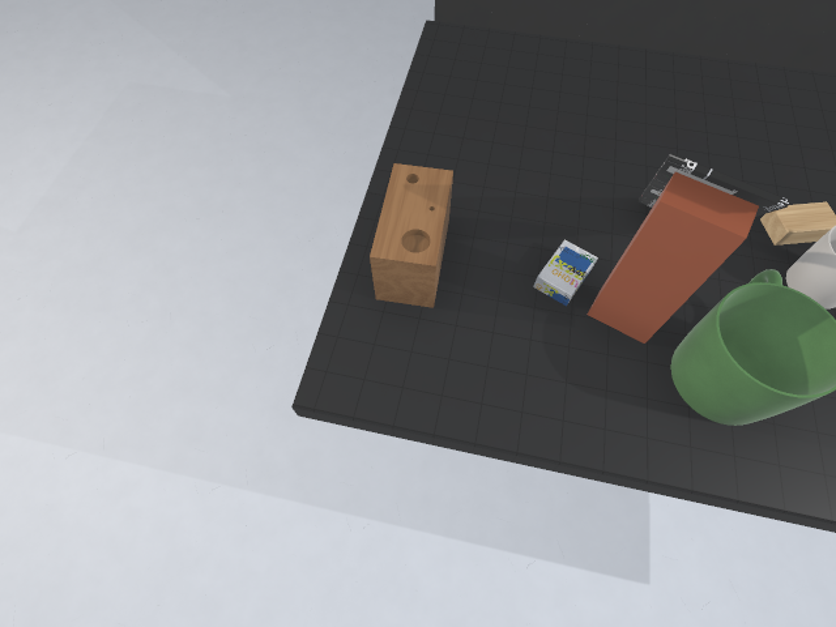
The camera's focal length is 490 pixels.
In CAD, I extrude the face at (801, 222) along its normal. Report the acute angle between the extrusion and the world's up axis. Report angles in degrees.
About 1 deg
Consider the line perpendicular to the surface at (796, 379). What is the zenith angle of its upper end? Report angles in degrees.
About 87 deg
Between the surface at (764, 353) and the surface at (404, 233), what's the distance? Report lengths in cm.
About 33.5 cm
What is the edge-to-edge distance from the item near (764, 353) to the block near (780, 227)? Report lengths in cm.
About 9.5 cm
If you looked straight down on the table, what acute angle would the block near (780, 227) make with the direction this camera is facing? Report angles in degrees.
About 84 deg
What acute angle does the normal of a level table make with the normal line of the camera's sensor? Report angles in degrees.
About 28 deg
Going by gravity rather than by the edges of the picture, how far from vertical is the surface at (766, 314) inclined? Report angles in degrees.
About 2 deg
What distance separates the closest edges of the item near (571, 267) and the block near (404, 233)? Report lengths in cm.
About 9.2 cm
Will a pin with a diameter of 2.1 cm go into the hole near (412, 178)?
No
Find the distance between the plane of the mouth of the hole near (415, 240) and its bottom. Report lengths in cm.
About 0.8 cm
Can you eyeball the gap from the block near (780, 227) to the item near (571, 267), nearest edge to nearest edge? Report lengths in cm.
About 19.3 cm
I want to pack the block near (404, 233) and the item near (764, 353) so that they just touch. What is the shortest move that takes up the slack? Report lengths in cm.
About 21.6 cm
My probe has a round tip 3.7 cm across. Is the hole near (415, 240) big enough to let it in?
No
